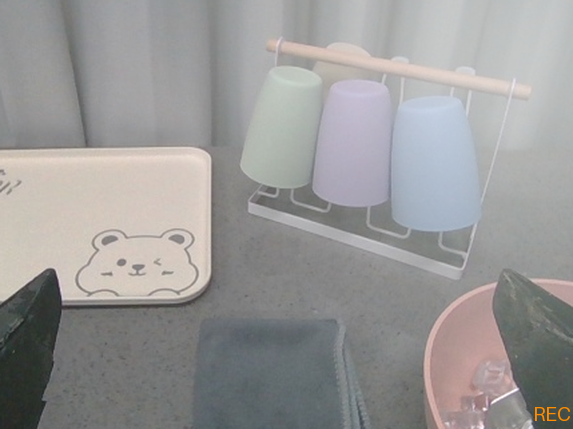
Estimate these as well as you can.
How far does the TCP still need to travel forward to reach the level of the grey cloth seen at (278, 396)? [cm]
17.4cm.
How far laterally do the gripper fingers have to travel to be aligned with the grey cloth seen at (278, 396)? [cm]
Right: 3.2cm.
